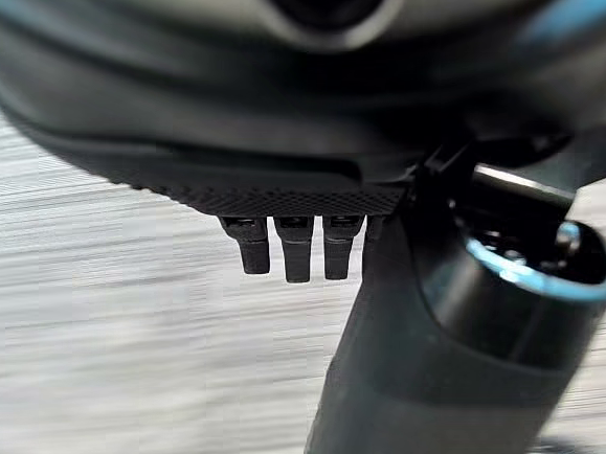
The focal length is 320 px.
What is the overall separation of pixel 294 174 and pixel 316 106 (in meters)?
0.02

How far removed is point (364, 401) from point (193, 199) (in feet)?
0.21

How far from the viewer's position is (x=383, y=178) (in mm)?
67

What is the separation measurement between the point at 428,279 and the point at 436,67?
0.03 metres

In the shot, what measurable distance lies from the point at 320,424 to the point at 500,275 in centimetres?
6.9

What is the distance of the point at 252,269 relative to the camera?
0.619 ft

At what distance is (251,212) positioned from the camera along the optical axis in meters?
0.09

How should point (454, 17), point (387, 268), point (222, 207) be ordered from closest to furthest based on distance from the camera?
point (454, 17) → point (387, 268) → point (222, 207)

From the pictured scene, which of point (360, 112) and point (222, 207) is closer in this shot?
point (360, 112)

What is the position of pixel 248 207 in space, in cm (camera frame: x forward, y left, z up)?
(8.8, 1.5, 0.5)

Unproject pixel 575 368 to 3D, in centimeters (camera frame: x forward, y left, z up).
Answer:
(5.6, -5.3, -2.7)

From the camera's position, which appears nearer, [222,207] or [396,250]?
[396,250]

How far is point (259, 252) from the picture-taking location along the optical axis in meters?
0.16

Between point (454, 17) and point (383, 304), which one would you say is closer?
point (454, 17)

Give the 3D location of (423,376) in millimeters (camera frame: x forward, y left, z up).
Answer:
(57, -23, -28)

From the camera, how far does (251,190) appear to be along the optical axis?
7.7 cm

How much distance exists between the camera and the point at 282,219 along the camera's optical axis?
11.0cm

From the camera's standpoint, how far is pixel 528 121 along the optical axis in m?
0.05

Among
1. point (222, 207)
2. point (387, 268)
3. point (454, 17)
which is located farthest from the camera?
point (222, 207)

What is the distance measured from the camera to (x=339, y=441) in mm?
79

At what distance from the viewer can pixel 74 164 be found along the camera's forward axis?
0.07 meters

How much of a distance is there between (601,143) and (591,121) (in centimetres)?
1.7
